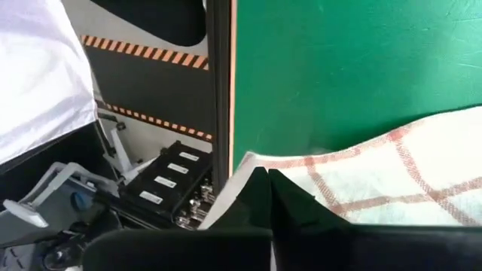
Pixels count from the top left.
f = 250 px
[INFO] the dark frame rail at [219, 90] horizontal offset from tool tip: left: 3.3 centimeters
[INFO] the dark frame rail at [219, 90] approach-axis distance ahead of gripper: 13.4 centimeters
